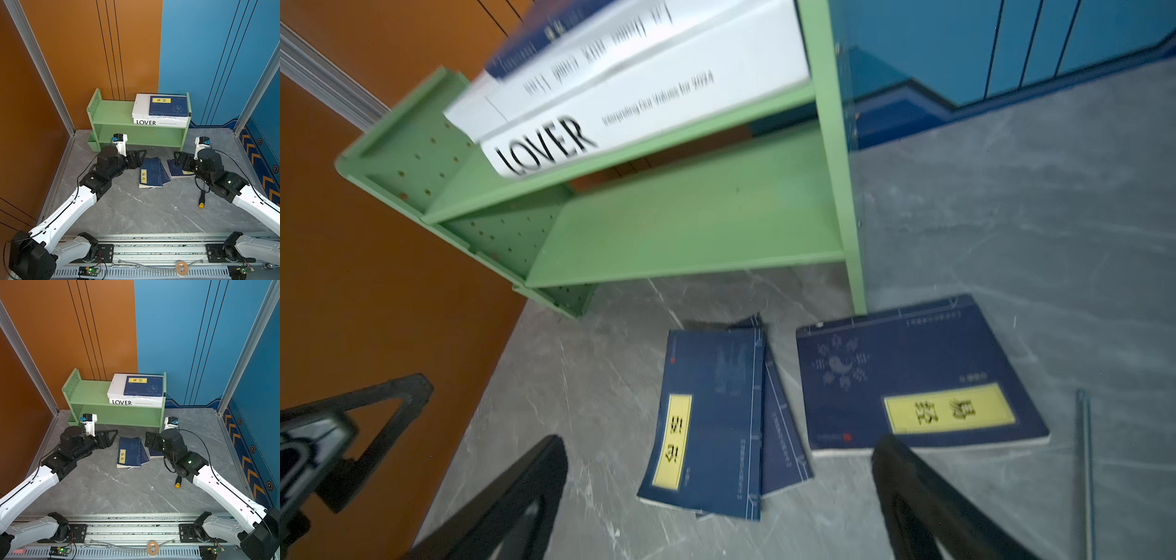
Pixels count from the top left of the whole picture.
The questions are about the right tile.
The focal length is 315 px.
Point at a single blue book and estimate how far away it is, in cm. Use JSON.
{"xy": [920, 369], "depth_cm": 30.7}
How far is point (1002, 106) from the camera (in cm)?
43.9
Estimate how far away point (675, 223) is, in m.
0.411
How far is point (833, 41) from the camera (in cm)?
15.3
